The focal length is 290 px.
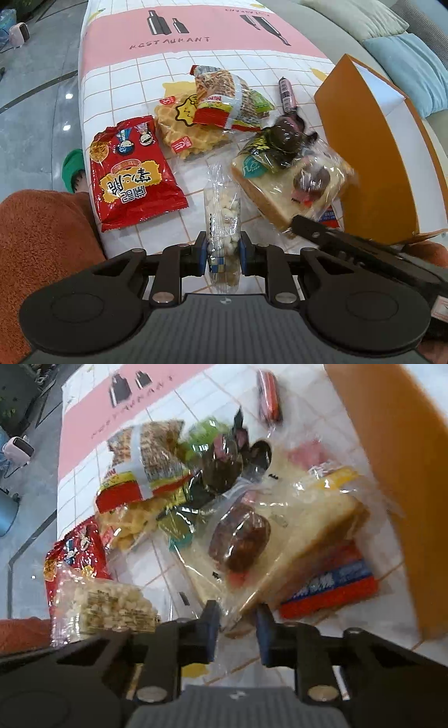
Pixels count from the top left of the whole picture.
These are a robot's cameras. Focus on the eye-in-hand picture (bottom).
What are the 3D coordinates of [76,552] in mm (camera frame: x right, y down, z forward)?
(-143, 7, 257)

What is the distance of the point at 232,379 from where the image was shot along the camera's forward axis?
32.1 cm

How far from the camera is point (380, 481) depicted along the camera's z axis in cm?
17.6

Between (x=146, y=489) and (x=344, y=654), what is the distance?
0.18 m

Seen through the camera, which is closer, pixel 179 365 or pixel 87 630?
pixel 87 630

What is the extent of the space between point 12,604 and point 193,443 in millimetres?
1327

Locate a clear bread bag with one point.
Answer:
(282, 527)

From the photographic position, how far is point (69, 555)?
25.9 cm

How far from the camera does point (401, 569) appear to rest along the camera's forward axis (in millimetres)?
159

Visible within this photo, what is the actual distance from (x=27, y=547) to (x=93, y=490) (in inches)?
45.95

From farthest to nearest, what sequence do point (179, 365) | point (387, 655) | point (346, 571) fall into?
point (179, 365), point (346, 571), point (387, 655)

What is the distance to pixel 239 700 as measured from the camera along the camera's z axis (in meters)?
0.06

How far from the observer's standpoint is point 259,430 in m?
0.26

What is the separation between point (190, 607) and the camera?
0.21 metres

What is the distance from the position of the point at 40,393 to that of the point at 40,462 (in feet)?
7.33

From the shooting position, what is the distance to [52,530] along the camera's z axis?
1121 millimetres

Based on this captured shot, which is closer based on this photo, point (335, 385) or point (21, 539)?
point (335, 385)

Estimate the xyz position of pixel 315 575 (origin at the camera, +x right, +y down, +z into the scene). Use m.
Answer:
(0.051, 0.016, 0.157)
